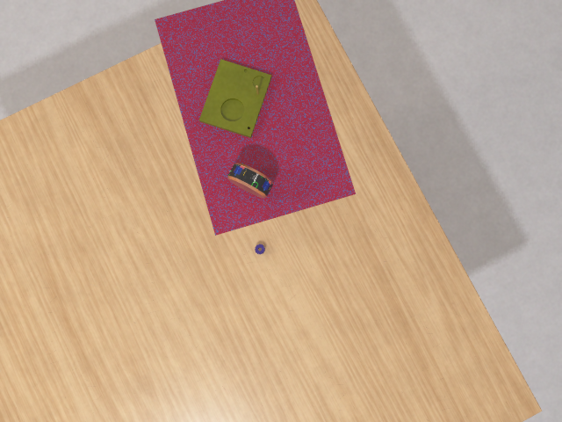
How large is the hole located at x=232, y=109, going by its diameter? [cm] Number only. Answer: 5
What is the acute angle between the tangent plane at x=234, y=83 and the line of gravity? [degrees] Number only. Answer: 90
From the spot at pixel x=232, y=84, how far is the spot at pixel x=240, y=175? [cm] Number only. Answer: 21
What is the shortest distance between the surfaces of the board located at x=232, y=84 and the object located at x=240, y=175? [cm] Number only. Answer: 7
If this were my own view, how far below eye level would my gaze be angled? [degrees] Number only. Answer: 84
